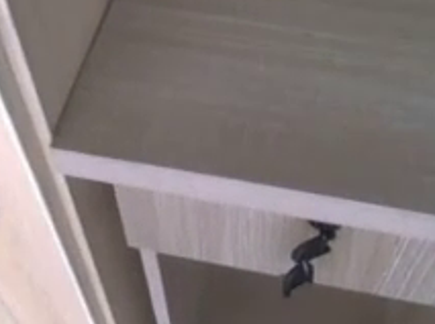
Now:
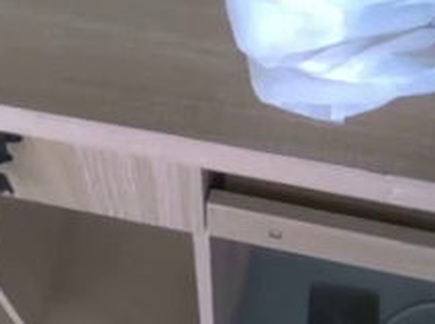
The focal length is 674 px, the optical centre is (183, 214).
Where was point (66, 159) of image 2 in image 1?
[381, 248]
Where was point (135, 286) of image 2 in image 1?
out of view
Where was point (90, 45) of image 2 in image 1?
out of view
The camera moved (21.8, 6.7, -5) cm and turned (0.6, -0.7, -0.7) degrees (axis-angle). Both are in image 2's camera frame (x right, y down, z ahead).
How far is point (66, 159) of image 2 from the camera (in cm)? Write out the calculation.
Same point in image 1: (381, 248)
Lens distortion: small
Corrected for the turn = (381, 248) rotated by (-0.6, 0.7, 0.7) degrees = (390, 258)
Disparity in x = 390 − 66 = 324 px
Pixels from centre = 390 − 183 = 207 px
Depth = (focal length × move right − pixels from centre × move ahead) / disparity = (674 × 21.8 − 207 × (-5)) / 324 = (14693.2 − (-1035)) / 324 = 15728.2 / 324 = 48.5 cm
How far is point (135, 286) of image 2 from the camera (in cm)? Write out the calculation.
Same point in image 1: out of view, so can't triangulate
Depth ≈ 98.0 cm
